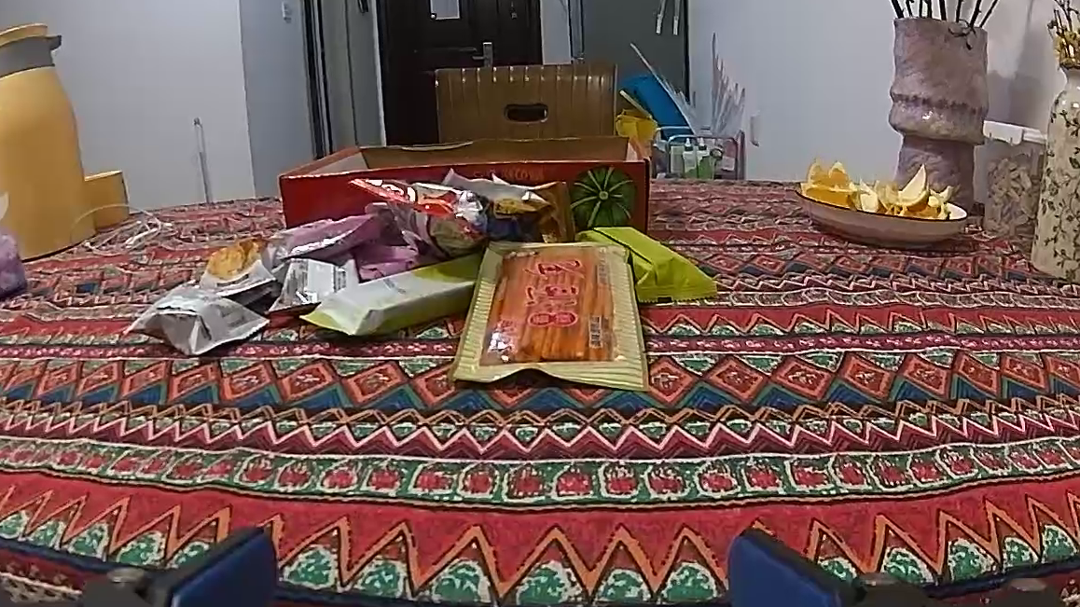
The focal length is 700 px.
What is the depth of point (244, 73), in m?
2.738
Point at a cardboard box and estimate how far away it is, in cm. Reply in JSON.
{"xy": [603, 171], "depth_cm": 55.8}
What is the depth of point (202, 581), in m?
0.097
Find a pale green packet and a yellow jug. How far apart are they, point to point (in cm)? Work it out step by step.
Pale green packet: pixel (417, 297), depth ≈ 40.6 cm
Yellow jug: pixel (34, 162), depth ≈ 70.1 cm
Offset across the image ≈ 59.0 cm
Depth offset = 70.1 − 40.6 = 29.5 cm
Straight-line distance = √(offset across the image² + depth offset²) = √(59.0² + 29.5²) = 66.0 cm
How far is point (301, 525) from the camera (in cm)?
23.5
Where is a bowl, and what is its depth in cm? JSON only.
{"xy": [863, 226], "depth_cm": 54.7}
